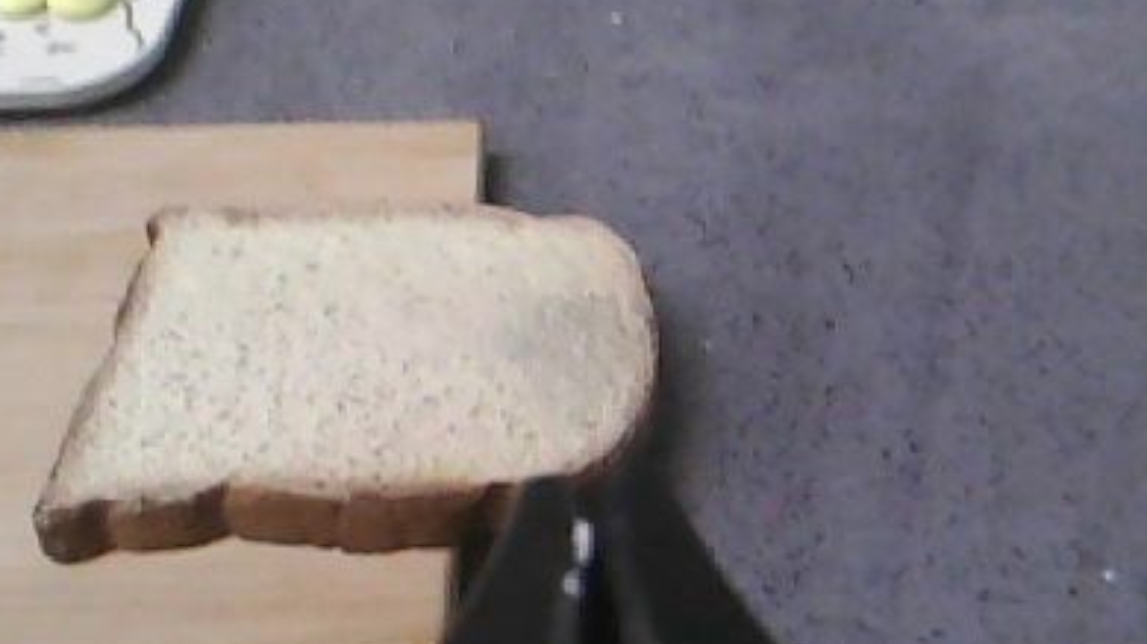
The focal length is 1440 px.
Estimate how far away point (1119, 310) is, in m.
0.41
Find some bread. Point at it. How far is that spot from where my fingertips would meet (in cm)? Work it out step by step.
Where the fingertips would meet: at (616, 581), depth ≈ 11.7 cm
Bread: at (348, 380), depth ≈ 35.0 cm
Ahead = object depth - fingertip depth = 35.0 - 11.7 = 23.3 cm
Right of the fingertips ≈ -5.9 cm
Down from the fingertips ≈ 1.6 cm
Distance = √(ahead² + right² + down²) = √(23.3² + (-5.9)² + 1.6²) = 24.1 cm
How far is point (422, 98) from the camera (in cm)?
50.2
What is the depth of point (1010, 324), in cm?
40.8
